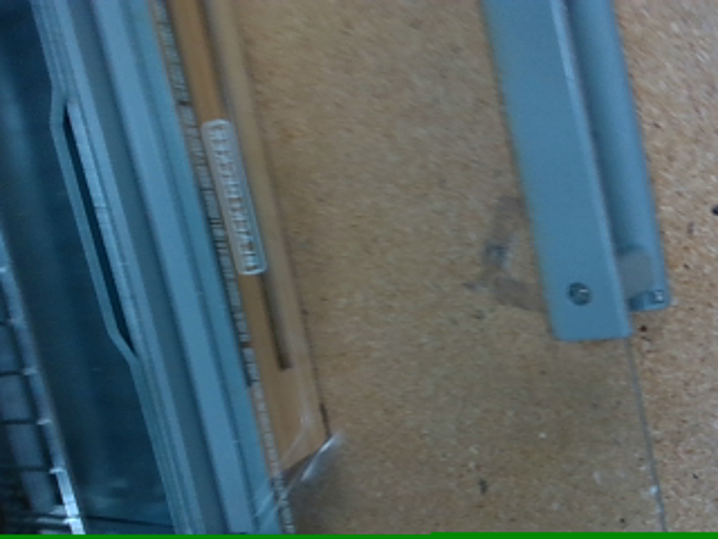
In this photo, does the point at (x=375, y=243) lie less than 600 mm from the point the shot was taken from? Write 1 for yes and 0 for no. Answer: 1
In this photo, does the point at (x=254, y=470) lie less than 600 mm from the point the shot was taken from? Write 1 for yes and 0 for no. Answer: 1
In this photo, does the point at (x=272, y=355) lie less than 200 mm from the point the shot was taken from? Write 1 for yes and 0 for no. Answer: 0
